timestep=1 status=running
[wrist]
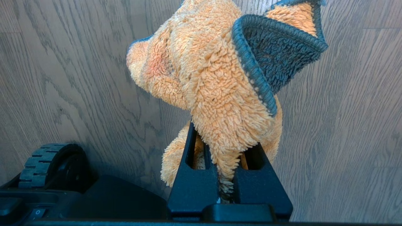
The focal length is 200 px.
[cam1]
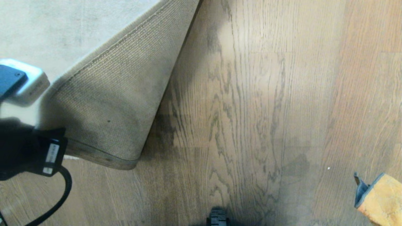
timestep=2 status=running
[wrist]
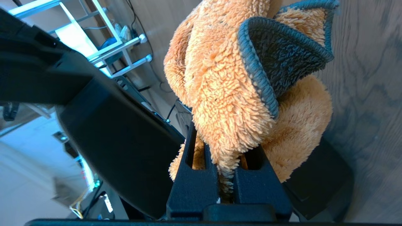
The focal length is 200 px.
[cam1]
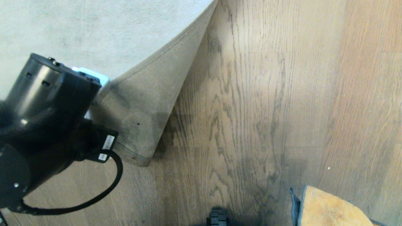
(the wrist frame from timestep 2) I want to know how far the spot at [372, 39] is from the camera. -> 31.1 cm
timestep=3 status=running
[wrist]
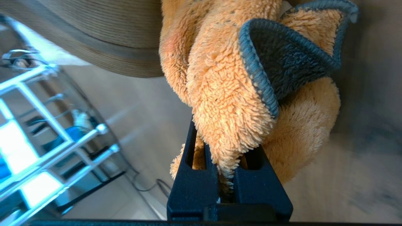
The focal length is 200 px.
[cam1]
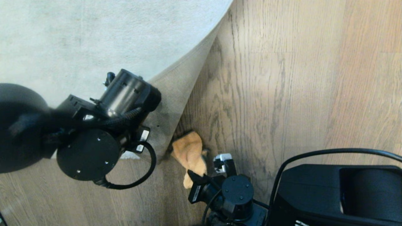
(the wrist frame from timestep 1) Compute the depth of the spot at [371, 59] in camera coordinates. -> 38.2 cm
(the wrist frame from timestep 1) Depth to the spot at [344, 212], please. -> 54.8 cm
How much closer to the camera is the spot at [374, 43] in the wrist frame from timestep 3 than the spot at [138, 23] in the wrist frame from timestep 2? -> 117.9 cm
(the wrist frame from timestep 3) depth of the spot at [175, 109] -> 34.9 cm
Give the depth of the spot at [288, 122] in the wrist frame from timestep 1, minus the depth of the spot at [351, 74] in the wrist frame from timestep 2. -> 7.6 cm
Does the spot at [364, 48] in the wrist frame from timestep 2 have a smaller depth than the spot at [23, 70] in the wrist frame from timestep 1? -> yes
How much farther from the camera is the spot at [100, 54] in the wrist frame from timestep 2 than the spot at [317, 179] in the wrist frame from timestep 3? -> 98.1 cm
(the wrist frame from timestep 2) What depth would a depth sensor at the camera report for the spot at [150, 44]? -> 132.0 cm
